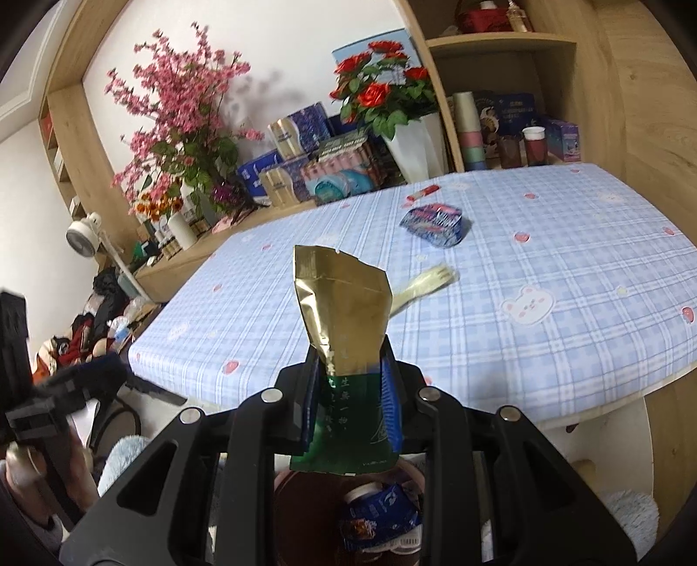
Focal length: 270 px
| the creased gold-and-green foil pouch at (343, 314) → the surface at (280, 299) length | 35 cm |
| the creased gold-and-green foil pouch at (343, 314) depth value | 11 cm |
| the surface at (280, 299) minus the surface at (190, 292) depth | -19 cm |
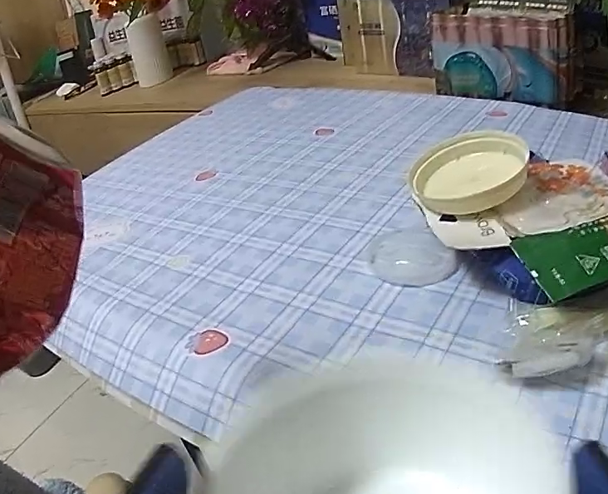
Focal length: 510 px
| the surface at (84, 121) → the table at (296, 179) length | 112 cm |
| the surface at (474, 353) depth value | 29 cm |
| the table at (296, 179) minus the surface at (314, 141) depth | -9 cm |
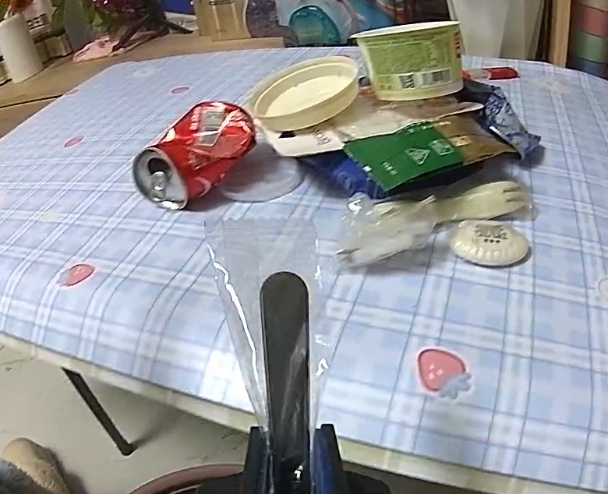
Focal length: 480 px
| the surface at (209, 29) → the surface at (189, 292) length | 86 cm |
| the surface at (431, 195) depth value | 32 cm |
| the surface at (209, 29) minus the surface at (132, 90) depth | 30 cm |
